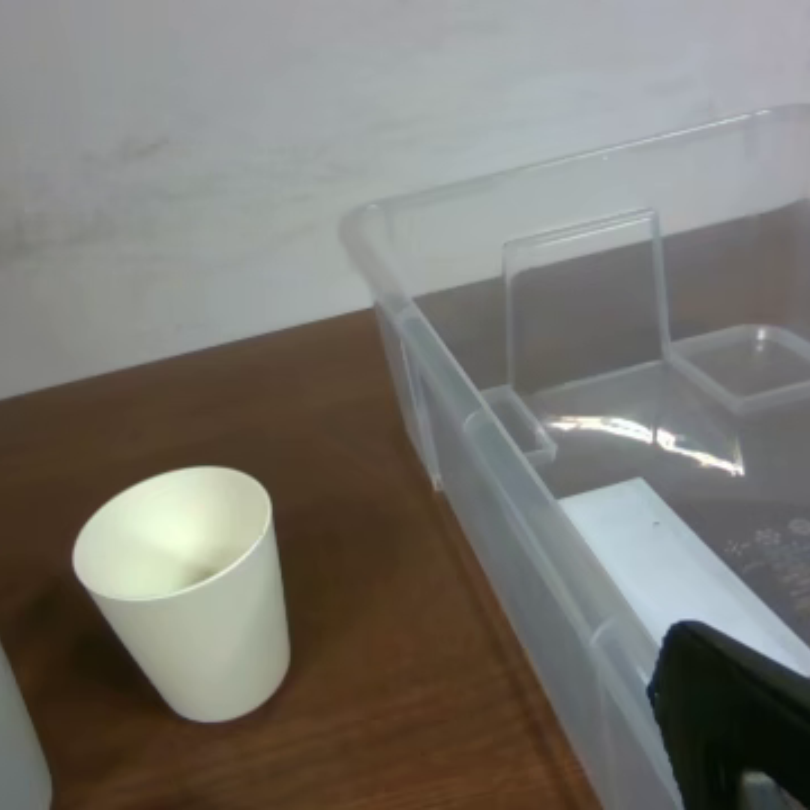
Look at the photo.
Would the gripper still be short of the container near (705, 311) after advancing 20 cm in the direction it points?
Yes
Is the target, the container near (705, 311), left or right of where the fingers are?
Right
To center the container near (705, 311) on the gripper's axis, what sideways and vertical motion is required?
24.4 cm right, 7.4 cm down
